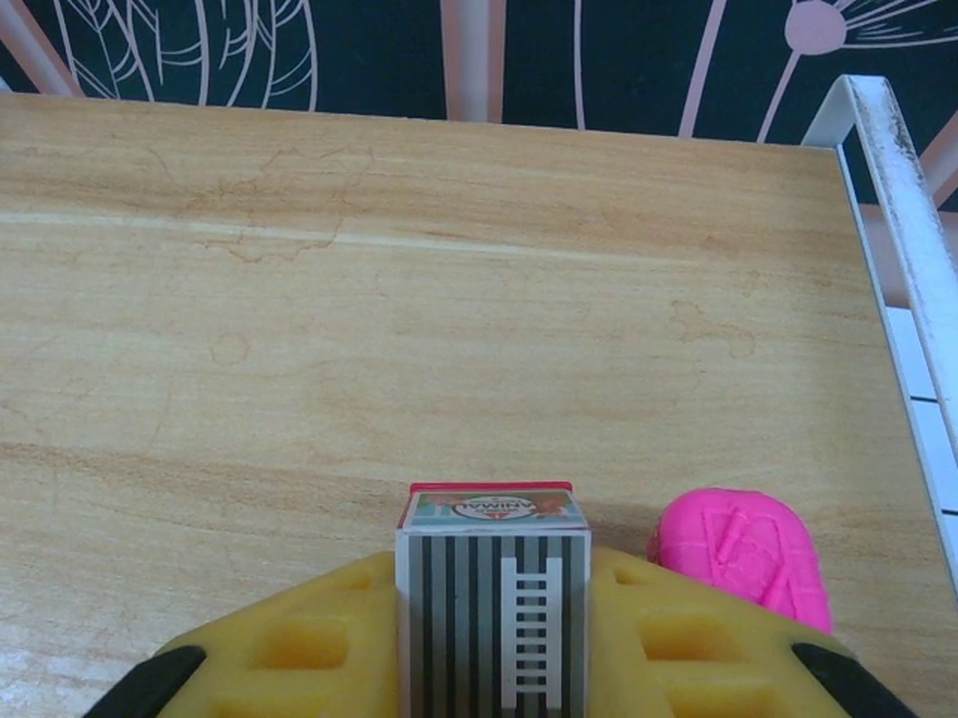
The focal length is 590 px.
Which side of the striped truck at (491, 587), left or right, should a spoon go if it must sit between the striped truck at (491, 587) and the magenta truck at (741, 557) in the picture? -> Right.
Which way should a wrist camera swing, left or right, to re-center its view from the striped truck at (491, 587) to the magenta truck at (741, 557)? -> Right.
